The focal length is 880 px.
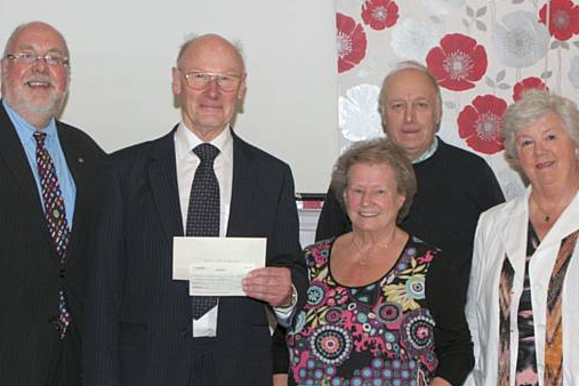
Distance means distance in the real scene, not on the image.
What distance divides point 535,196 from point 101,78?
85.7 inches

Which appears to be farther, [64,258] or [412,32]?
[412,32]

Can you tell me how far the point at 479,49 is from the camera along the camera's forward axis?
419cm

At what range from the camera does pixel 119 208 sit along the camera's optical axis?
8.75 feet

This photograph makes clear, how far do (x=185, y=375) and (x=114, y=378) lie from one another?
21 centimetres

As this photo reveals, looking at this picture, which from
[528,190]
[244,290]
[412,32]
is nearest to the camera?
[244,290]

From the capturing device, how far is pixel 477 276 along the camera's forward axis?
318 cm

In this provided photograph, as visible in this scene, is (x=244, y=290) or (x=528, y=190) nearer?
(x=244, y=290)

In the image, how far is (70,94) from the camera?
425 centimetres

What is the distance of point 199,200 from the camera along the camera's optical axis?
8.84ft

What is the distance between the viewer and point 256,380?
2.72m

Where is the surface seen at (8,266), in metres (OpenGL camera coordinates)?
(-0.91, -0.24, -2.83)

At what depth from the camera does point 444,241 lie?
332 centimetres

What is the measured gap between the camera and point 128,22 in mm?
4225

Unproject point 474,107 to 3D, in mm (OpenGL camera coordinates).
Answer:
(875, 403, -4202)

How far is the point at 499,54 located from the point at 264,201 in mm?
1902

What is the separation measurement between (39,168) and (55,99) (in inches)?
10.3

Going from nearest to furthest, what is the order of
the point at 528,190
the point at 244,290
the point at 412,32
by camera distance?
the point at 244,290
the point at 528,190
the point at 412,32

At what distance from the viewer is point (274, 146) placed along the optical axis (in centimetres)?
424

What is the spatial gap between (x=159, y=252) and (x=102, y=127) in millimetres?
1751

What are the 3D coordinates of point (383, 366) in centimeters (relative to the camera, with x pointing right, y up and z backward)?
(29, -53, -270)

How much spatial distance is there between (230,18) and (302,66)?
41 centimetres

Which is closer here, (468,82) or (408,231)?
(408,231)
